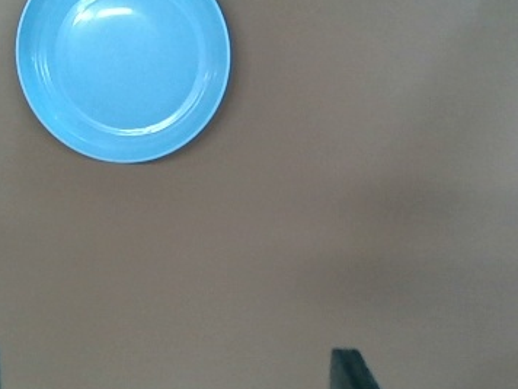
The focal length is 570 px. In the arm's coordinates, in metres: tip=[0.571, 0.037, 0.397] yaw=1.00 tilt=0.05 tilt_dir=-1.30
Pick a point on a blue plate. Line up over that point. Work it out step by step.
Blue plate: pixel (124, 53)
Going straight down, the gripper lands at: (206, 154)
Gap right in the picture ~ -0.078 m
Gap up in the picture ~ 0.100 m
Picture right, in the arm's axes = (cos(yaw), sin(yaw)) = (cos(1.00), sin(1.00)) = (0.540, 0.841)
Picture up, in the arm's axes = (-sin(yaw), cos(yaw)) = (-0.841, 0.540)
Move = gap right * picture right + gap up * picture up = -0.078 * (0.540, 0.841) + 0.100 * (-0.841, 0.540) = (-0.126, -0.012) m
Target = tip + move = (0.571, 0.037) + (-0.126, -0.012) = (0.445, 0.025) m
Distance to move = sqrt((-0.126)**2 + (-0.012)**2) = 0.127 m
Lined up already (within 0.02 m)? 0.127 >= 0.02, so no
